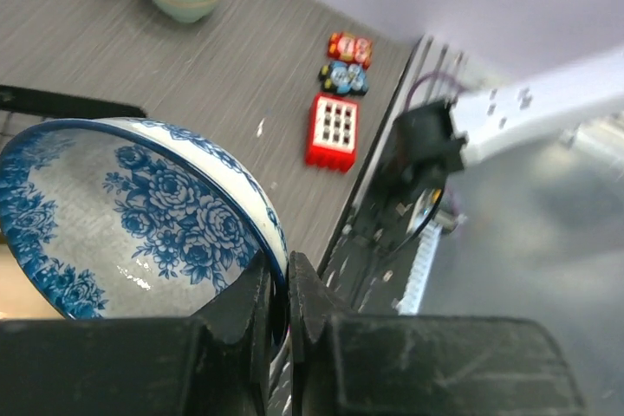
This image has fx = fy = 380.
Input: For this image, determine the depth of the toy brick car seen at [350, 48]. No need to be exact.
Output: About 59 centimetres from the camera.
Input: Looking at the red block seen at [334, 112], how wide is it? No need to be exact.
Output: Around 7 centimetres across.
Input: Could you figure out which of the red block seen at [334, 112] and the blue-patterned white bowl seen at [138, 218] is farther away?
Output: My answer is the red block.
